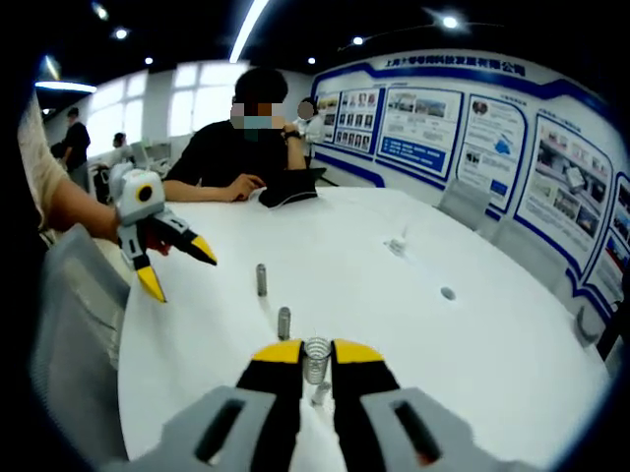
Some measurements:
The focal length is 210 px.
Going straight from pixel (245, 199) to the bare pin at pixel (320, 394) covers 62cm.
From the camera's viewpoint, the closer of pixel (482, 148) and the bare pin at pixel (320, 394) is the bare pin at pixel (320, 394).
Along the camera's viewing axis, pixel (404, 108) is 204cm out.
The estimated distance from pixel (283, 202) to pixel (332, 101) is 371cm.
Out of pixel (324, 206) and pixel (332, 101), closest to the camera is pixel (324, 206).
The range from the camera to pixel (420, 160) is 206cm.
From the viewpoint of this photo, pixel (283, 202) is 65cm away.
